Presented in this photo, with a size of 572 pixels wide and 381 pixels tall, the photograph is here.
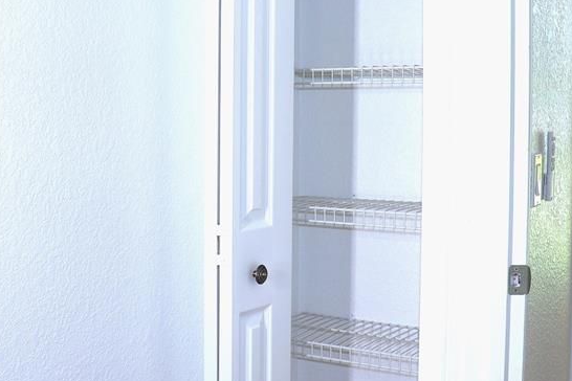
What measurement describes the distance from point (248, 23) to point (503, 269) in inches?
32.4

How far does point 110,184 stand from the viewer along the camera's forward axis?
71.1 inches

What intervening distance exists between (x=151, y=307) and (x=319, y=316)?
2.57 feet

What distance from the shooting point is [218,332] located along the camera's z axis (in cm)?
199

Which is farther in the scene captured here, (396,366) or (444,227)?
(396,366)

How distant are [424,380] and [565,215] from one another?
76 centimetres

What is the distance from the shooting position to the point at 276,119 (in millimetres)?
2115

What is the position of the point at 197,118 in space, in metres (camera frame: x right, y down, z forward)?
(-0.22, -0.18, 2.05)

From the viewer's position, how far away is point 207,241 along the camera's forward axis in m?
2.01

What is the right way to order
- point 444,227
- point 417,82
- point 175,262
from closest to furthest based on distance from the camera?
point 444,227, point 175,262, point 417,82

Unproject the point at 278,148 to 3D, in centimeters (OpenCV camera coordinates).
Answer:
(-2, -11, 213)

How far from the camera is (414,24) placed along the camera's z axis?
7.93ft

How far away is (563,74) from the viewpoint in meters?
2.13

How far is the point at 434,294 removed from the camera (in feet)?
5.56

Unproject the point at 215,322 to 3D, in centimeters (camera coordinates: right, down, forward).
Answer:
(-17, 32, 200)

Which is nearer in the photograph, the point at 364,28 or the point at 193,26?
the point at 193,26

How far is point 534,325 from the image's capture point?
1919mm

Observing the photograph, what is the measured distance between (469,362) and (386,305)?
800 millimetres

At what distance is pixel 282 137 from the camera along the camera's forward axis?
2.15m

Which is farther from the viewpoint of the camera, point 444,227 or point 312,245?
point 312,245

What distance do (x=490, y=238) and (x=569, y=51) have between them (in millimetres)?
764

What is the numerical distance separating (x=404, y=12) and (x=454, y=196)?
929mm

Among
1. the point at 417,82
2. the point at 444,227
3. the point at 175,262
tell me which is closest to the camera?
the point at 444,227
